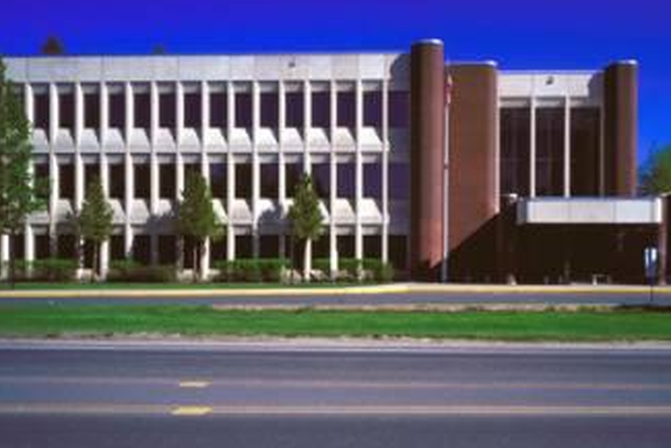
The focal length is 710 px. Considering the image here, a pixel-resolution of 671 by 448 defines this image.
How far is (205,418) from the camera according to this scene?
7.50 metres

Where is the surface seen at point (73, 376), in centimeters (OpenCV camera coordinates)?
(-371, 217, 1022)

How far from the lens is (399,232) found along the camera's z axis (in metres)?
41.6

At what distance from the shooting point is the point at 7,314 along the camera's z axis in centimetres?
1975

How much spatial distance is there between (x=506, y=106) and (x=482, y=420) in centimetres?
3807

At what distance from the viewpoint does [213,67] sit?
42711mm

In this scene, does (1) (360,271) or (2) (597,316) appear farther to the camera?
(1) (360,271)

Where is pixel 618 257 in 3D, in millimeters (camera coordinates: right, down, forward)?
(16201, 1890, 39891)

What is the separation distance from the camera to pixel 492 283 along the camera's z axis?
124 ft

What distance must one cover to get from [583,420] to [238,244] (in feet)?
118

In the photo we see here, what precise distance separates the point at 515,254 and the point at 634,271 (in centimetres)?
669

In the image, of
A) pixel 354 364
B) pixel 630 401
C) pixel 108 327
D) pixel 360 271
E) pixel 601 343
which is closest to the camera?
pixel 630 401

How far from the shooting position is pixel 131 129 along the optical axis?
43.0 meters

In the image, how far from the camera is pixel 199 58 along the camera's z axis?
42761 millimetres

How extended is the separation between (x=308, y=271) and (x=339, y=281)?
2.56m

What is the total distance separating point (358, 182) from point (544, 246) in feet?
37.7

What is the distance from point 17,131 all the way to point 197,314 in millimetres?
21298

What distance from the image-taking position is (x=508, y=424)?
23.4 ft

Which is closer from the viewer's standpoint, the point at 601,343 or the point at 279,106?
the point at 601,343

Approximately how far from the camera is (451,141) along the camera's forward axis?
41.4 metres

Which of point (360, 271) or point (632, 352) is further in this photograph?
point (360, 271)

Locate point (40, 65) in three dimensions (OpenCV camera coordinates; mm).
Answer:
(-17607, -9494, 43533)

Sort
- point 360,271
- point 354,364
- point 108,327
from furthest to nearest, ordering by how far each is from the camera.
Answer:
point 360,271 > point 108,327 > point 354,364
